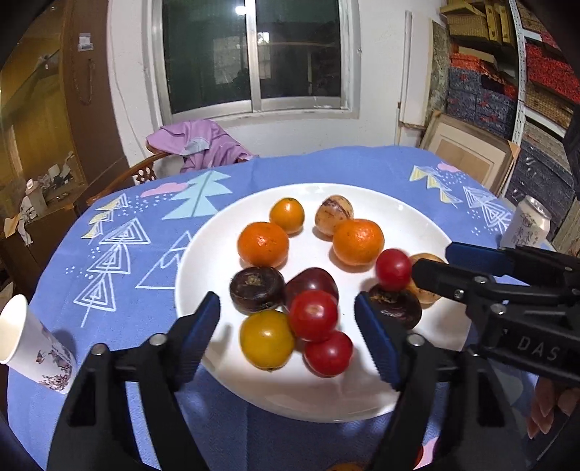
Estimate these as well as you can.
1. Find the distance between the purple cloth at pixel (202,141) and the camera. Measure in m. Leave out the unit.
0.800
2. The red tomato at pixel (313,317): how wide in m? Leave out the unit.
0.028
3. Camera-to-plate at pixel (289,391) range in m? Leave out the unit.
0.110
4. Tell me the distance between the camera and the red tomato at pixel (313,317). Measure in m. Leave out the unit.
0.113
5. What's the distance between the purple cloth at pixel (202,141) and the plate at pixel (289,391) in m? Leave out the unit.
0.912
